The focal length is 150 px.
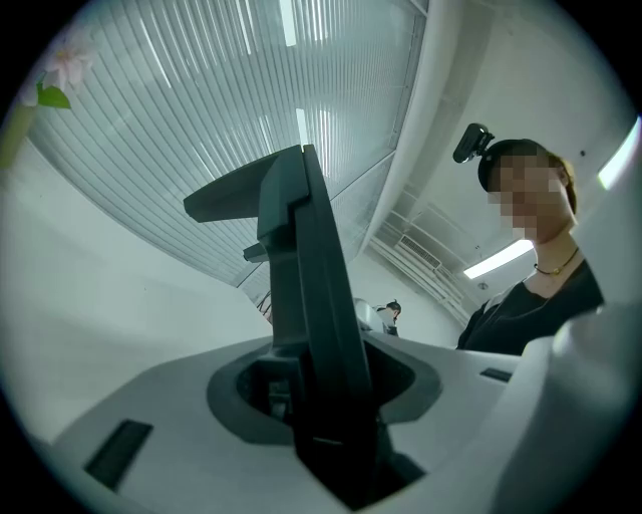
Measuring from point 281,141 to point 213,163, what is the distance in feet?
0.732

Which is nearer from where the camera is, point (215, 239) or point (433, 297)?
point (215, 239)

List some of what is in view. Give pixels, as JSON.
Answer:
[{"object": "telephone", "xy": [307, 300]}]

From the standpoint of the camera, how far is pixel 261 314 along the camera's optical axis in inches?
25.31

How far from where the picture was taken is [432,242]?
245.1 centimetres

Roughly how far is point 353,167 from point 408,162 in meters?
1.367

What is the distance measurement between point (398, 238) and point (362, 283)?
3.802 ft

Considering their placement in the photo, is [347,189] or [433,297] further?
[433,297]

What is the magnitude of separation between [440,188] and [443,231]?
0.796m

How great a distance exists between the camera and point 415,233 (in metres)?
2.627

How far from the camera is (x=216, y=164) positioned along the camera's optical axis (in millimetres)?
313

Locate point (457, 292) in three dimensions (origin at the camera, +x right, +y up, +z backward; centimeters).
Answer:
(262.8, -65.2, -229.9)

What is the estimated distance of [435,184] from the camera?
174.3cm

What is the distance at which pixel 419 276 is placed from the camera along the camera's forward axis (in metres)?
2.546

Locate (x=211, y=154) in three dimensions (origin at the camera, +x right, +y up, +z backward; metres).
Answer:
(-0.274, 0.262, -0.285)

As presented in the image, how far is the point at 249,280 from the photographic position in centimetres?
68.4

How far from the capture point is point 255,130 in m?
0.322

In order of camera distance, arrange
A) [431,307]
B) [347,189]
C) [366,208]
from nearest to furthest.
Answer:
[347,189] < [366,208] < [431,307]
